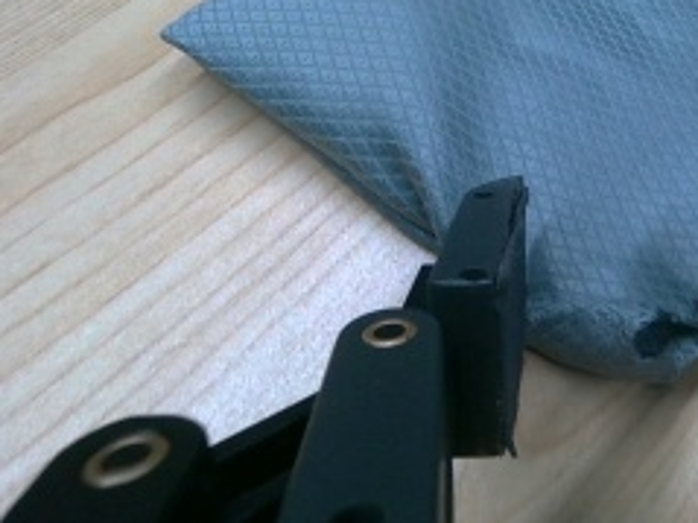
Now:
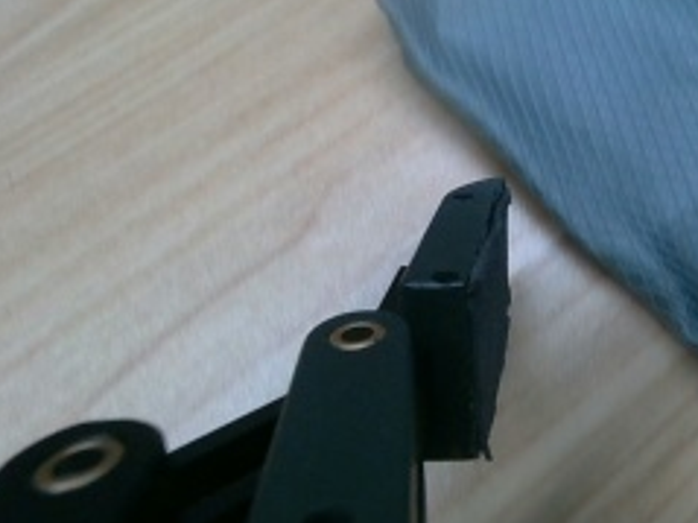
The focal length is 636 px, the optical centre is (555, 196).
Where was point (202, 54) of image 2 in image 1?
out of view
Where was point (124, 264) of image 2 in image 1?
out of view
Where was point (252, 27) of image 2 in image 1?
out of view
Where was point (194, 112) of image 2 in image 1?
out of view
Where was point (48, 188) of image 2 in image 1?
out of view
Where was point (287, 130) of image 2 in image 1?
out of view
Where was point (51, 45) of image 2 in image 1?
out of view
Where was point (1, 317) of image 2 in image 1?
out of view
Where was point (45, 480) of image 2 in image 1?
on the gripper
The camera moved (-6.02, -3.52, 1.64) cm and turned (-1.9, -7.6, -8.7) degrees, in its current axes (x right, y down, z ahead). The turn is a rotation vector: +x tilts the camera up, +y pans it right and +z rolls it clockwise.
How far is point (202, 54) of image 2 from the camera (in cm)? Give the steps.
Match in image 1: out of view, so can't triangulate
Depth by eye ≈ 13.9 cm
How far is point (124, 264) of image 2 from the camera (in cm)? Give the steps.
Match in image 1: out of view, so can't triangulate
Depth by eye ≈ 11.6 cm
